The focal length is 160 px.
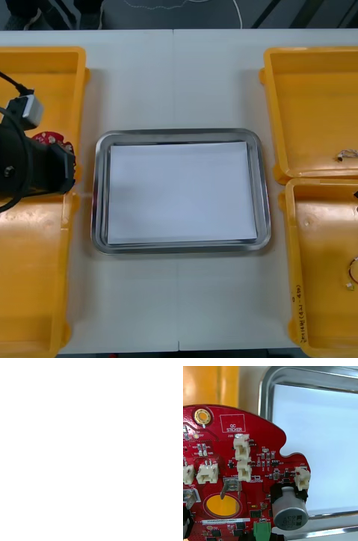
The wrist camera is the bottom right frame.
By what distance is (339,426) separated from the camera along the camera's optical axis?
272 millimetres

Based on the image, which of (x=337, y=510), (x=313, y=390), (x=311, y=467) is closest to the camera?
(x=313, y=390)

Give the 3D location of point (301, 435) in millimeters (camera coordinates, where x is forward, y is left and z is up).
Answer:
(257, -48, 28)

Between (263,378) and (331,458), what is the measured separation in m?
0.168

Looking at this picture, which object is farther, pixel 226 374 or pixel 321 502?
pixel 321 502

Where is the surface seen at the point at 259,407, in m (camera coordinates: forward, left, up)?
(0.206, 0.013, 0.057)

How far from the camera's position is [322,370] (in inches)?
8.54

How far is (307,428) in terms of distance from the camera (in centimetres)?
25.7

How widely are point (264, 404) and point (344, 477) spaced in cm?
19.4

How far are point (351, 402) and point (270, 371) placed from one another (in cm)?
14.7

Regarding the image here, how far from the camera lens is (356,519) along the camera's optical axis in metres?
0.302

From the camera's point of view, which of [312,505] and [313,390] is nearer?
[313,390]

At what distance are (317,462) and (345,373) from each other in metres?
0.134

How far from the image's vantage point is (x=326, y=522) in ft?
0.932

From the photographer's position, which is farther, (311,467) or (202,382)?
(311,467)

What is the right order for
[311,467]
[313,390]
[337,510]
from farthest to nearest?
[337,510] → [311,467] → [313,390]

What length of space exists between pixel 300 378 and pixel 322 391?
4.5 cm

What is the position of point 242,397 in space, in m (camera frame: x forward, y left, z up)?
(0.227, 0.038, 0.077)

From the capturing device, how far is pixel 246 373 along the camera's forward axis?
223 mm

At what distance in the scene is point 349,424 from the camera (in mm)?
277

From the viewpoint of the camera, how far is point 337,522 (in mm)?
288

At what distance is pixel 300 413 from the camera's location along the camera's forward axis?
25.0cm

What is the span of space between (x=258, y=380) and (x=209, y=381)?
0.064 meters
